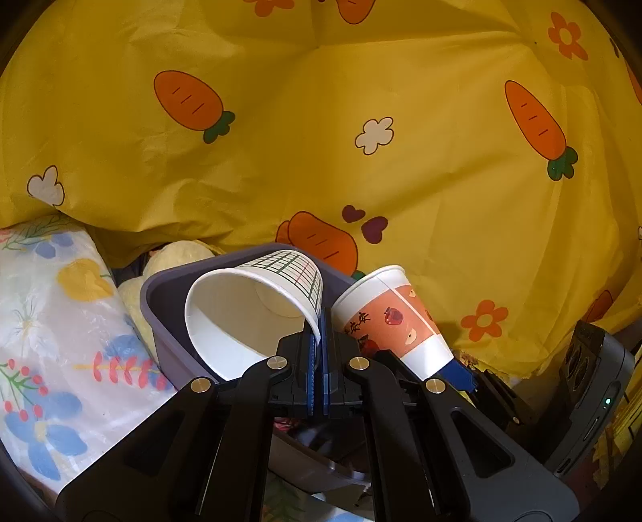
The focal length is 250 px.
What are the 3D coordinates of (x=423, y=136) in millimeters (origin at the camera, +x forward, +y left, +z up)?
(304, -156, 176)

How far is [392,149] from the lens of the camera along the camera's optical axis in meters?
0.327

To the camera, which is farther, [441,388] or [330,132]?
[330,132]

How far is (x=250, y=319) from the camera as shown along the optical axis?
0.490 ft

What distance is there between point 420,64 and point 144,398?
53.4cm

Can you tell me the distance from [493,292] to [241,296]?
376mm

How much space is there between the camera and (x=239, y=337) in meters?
0.139

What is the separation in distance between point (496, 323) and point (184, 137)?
609 millimetres

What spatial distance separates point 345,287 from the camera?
0.315m

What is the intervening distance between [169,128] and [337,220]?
12.53 inches

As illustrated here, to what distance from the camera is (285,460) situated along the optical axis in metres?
0.111

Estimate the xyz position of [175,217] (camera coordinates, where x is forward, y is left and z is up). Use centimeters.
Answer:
(38.1, 25.5, 6.9)

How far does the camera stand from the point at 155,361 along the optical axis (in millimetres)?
173

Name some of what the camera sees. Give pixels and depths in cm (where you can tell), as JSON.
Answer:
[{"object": "floral plastic sheet", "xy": [52, 341]}, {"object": "purple bin", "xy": [160, 321]}, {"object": "pale soft toy", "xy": [177, 257], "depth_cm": 29.6}, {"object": "yellow carrot-print cloth", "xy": [361, 120], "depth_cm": 34.4}]

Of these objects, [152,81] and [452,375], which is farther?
[152,81]

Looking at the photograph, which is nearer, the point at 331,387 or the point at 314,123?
the point at 331,387

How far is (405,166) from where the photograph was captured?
32.7 cm

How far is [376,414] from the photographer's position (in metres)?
0.054
